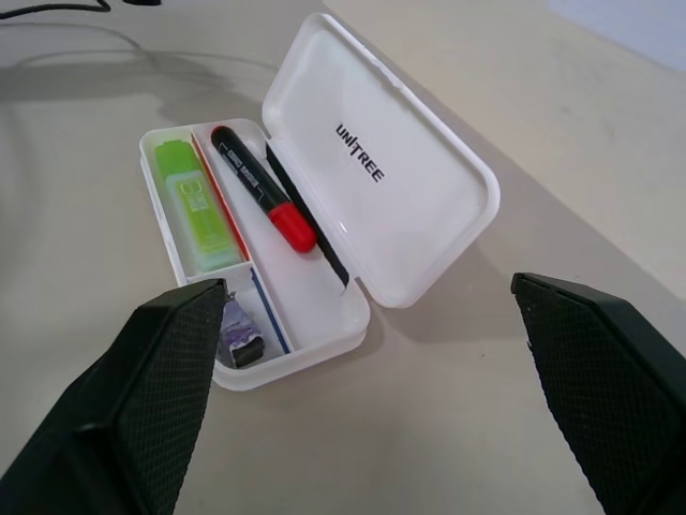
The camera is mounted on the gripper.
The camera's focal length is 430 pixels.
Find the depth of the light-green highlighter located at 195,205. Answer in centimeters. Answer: 26.6 cm
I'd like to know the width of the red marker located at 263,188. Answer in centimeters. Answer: 1.8 cm
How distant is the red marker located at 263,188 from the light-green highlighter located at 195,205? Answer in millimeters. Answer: 44 mm
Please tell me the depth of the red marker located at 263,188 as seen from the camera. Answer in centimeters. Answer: 27.8 cm
